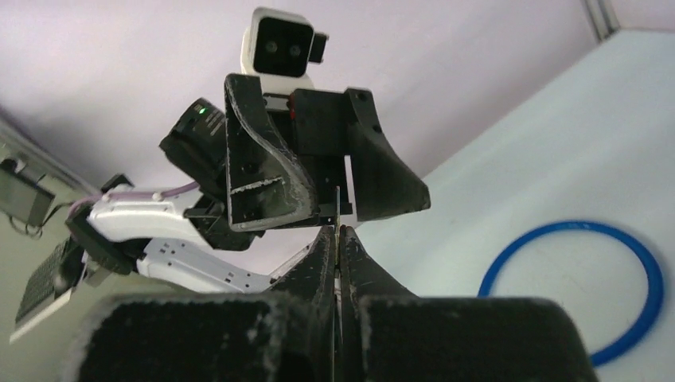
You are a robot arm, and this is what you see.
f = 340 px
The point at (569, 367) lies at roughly 3.1 cm from the camera.
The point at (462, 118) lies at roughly 74.8 cm from the camera.
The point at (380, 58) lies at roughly 67.0 cm from the camera.
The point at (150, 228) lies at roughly 41.0 cm from the camera.
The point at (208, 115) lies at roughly 29.5 cm from the camera.
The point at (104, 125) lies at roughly 68.0 cm from the camera.
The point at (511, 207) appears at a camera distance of 52.9 cm.
